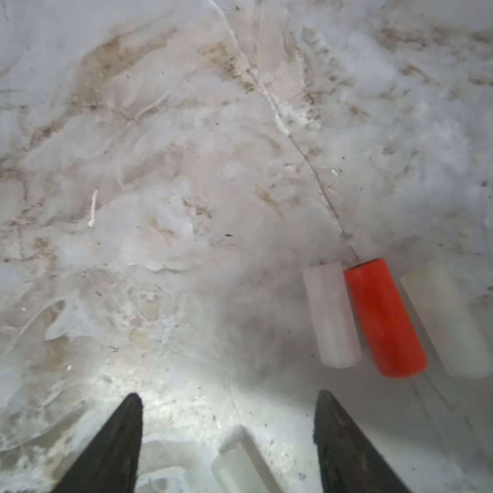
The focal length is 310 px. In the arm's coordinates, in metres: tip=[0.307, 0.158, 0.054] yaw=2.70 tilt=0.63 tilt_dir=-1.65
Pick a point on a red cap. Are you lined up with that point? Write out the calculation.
Red cap: pixel (394, 343)
Where the gripper would land if lowered vertically: (253, 371)
Offset right in the image ≈ 0.053 m
Offset up in the image ≈ 0.017 m
Image right, in the arm's axes = (cos(yaw), sin(yaw)) = (cos(2.70), sin(2.70)) = (-0.904, 0.427)
Image up, in the arm's axes = (-sin(yaw), cos(yaw)) = (-0.427, -0.904)
Move = offset right × image right + offset up × image up = 0.053 × (-0.904, 0.427) + 0.017 × (-0.427, -0.904) = (-0.055, 0.007) m
Target = tip + move = (0.307, 0.158) + (-0.055, 0.007) = (0.252, 0.165) m
Length of the move = √((-0.055)² + 0.007²) = 0.055 m
Lined up (within 0.02 m)? 0.055 ≥ 0.02, so no
